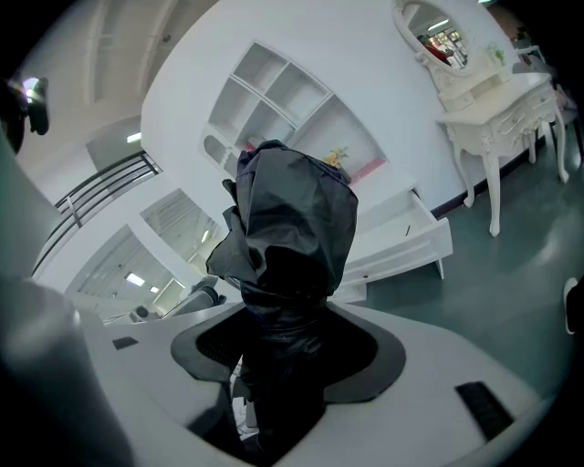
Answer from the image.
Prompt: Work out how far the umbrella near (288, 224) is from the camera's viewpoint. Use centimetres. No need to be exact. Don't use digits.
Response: eight centimetres

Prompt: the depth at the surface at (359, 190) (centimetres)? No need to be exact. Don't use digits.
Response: seventy-four centimetres

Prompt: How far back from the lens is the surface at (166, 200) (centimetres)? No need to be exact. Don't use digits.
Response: one hundred seventy-one centimetres

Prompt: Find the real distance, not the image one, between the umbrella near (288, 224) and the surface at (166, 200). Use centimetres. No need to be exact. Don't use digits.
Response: two hundred sixty-one centimetres

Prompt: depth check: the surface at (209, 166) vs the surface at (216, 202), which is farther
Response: the surface at (216, 202)

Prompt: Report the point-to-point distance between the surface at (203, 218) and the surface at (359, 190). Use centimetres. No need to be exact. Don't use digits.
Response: four hundred thirty-eight centimetres

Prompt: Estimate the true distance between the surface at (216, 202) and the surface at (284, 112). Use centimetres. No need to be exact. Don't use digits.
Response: one hundred forty-four centimetres

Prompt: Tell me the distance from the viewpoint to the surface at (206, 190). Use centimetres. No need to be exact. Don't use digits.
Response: one hundred sixty centimetres

